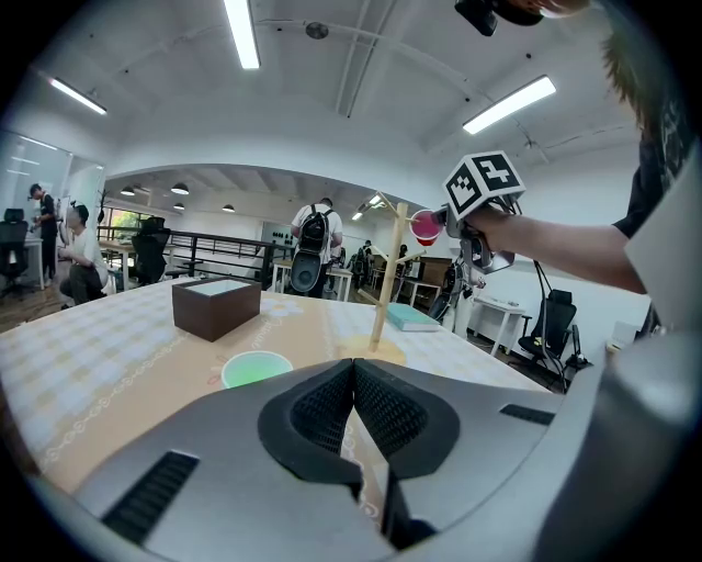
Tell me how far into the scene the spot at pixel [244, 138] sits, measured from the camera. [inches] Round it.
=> The spot at pixel [244, 138] sits about 83 in away.
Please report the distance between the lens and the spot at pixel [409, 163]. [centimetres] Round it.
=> The camera is 279 cm from the spot at pixel [409, 163].
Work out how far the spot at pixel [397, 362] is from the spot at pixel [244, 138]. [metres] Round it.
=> Straight line: 3.76 m.
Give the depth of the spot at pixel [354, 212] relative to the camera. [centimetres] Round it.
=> About 538 cm from the camera.
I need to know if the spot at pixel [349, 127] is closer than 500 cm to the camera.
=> yep
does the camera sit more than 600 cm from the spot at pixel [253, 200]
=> nope
